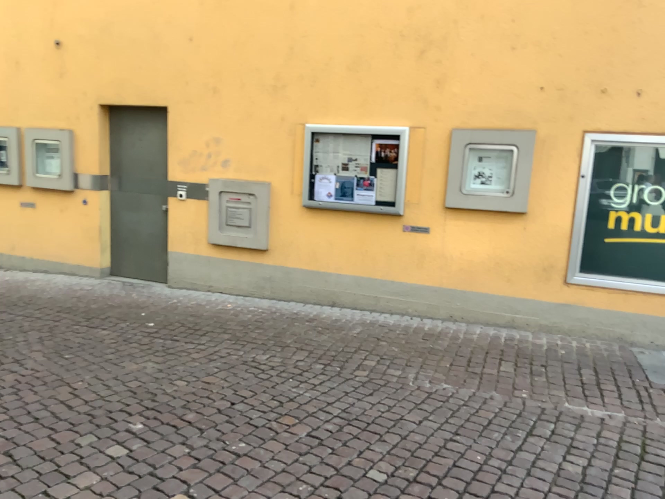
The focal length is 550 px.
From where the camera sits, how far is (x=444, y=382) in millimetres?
3852

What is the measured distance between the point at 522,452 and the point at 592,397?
1.05 meters

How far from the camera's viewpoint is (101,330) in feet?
16.1

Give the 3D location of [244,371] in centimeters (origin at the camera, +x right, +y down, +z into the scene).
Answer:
(-59, 87, 393)

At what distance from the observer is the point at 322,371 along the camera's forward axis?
399 cm

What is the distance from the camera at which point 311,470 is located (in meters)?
2.62

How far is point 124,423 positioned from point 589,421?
271 centimetres

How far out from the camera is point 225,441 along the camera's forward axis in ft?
9.34

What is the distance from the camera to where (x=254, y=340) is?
15.6 ft

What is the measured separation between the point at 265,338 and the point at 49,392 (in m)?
1.91

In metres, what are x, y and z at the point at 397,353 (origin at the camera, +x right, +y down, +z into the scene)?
(0.57, 0.84, 4.45)

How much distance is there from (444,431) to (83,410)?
2.05 meters

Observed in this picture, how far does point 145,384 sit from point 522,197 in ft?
11.6

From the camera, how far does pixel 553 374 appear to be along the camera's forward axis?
4.02m

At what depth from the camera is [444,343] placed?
4723 mm

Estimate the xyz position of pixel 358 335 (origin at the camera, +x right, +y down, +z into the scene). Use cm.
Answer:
(29, 78, 497)

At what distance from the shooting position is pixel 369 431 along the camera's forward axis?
3059 mm
